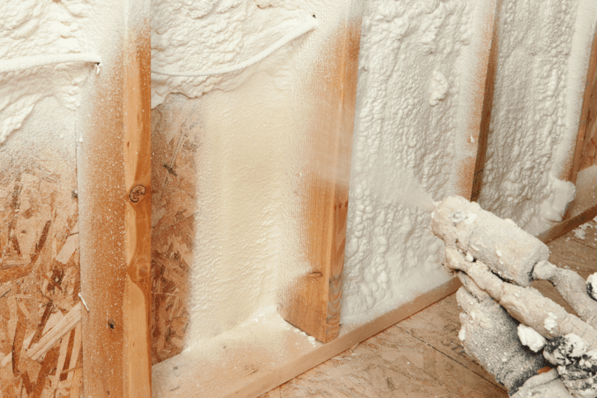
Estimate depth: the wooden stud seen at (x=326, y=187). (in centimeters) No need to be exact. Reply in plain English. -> In this image, the depth of the wooden stud seen at (x=326, y=187) is roughly 173 centimeters.
